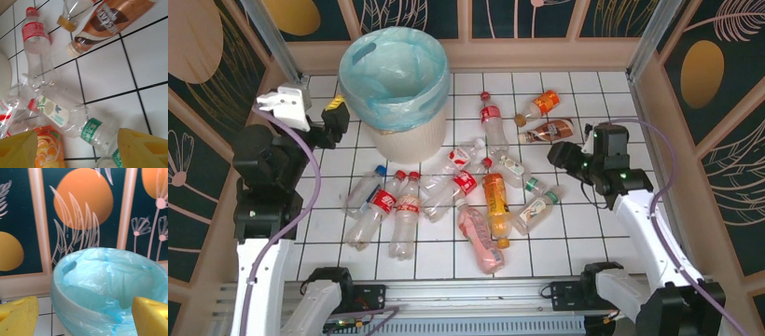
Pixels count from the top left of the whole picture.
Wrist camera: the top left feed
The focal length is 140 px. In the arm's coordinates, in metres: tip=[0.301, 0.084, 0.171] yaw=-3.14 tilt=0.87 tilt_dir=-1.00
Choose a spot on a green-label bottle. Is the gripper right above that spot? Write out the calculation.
Green-label bottle: pixel (92, 130)
Where the gripper would land: (129, 124)
Gap right in the image ~ -0.045 m
Gap up in the image ~ -0.006 m
Image right, in the arm's axes = (cos(yaw), sin(yaw)) = (cos(-3.14), sin(-3.14)) = (-1.000, -0.002)
Image up, in the arm's axes = (-sin(yaw), cos(yaw)) = (0.002, -1.000)
Move = gap right * image right + gap up * image up = -0.045 * (-1.000, -0.002) + (-0.006) * (0.002, -1.000) = (0.045, 0.006) m
New position = tip + move = (0.301, 0.084) + (0.045, 0.006) = (0.346, 0.090) m
Length of the move = sqrt(0.045**2 + 0.006**2) = 0.045 m
Lined up (within 0.02 m)? 0.045 >= 0.02, so no
